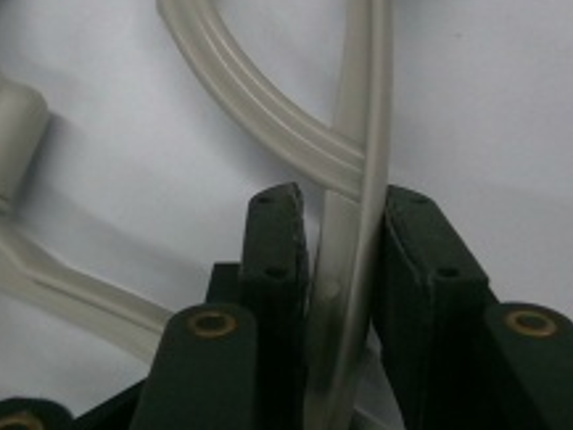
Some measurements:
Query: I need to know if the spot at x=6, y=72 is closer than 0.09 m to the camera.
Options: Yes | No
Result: No
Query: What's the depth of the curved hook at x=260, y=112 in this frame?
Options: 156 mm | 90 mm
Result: 90 mm
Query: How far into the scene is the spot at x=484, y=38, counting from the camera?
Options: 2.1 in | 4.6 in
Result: 4.6 in
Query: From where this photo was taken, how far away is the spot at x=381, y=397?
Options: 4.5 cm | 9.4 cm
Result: 9.4 cm
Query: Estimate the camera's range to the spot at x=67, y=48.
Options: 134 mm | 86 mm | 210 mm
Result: 134 mm
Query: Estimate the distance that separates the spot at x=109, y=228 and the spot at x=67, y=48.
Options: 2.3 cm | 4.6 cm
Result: 4.6 cm
